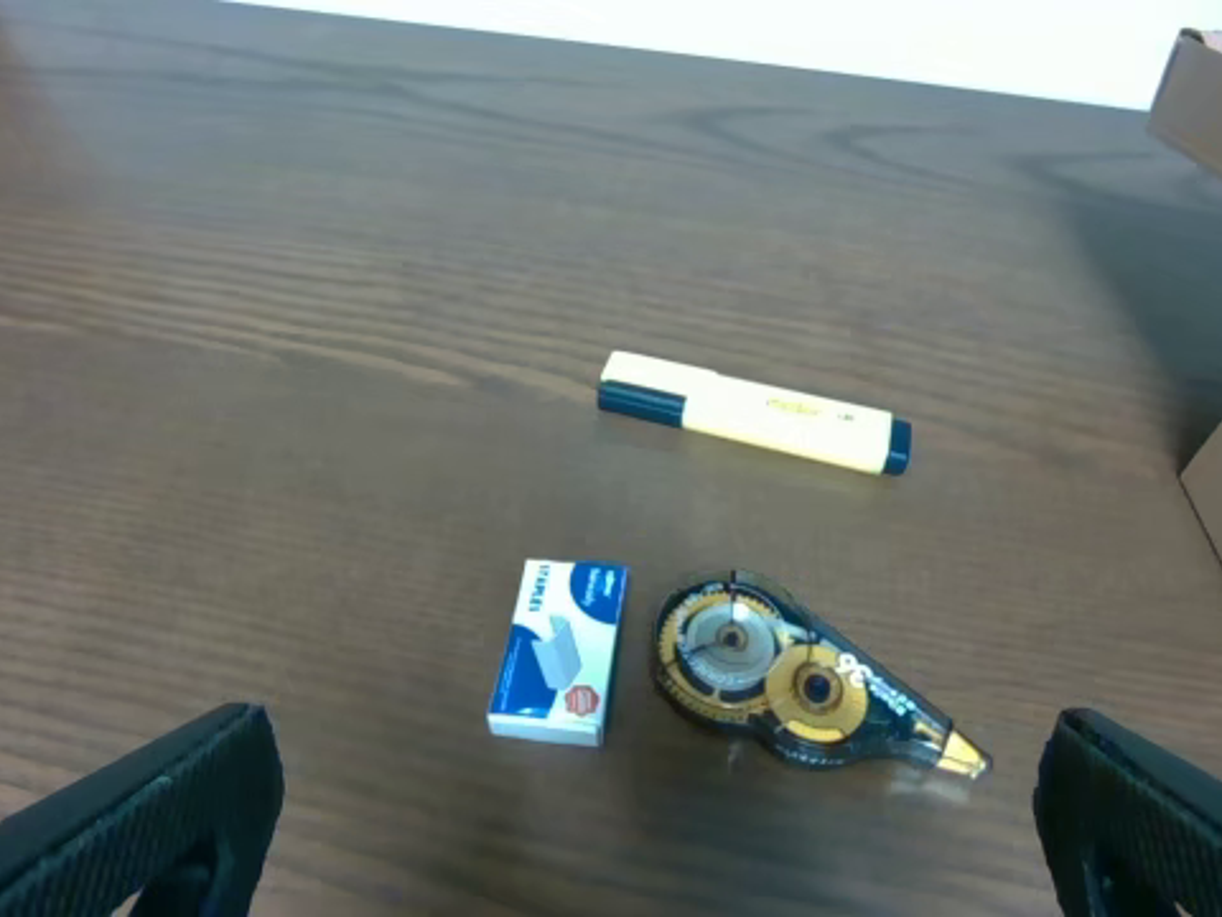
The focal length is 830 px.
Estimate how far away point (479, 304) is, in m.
0.36
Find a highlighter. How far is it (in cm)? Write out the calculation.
Position in the image: (831, 431)
Edges: (600, 377), (910, 449)
Size in the image = √((910 - 600)² + (449 - 377)²) = 318 px
True size ≈ 11.7 cm
Distance from the camera = focal length · true size / size in the image = 830 · 11.7 / 318 = 30.5 cm
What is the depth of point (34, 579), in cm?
25.2
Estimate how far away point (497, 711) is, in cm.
22.0
